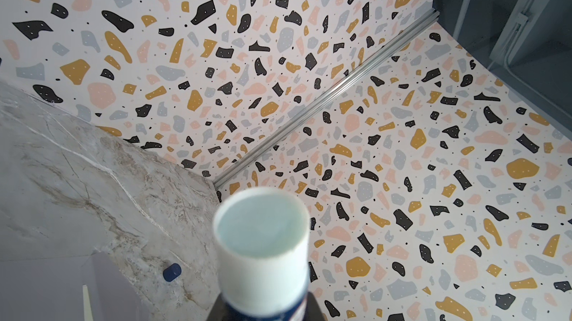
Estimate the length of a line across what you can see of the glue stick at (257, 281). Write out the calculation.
Real size ≈ 2.2 cm
Opposite edges: (218, 281), (308, 281)
Size in the image = 308 − 218 = 90 px
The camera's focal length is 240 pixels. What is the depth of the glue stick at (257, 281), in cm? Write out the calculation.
Depth = focal length × real size / size in the image = 240 × 2.2 / 90 = 5.9 cm
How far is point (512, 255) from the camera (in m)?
0.599
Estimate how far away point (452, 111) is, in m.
0.734
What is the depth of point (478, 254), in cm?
62.4
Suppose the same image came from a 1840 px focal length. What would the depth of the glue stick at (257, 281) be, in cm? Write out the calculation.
Depth = focal length × real size / size in the image = 1840 × 2.2 / 90 = 45.0 cm
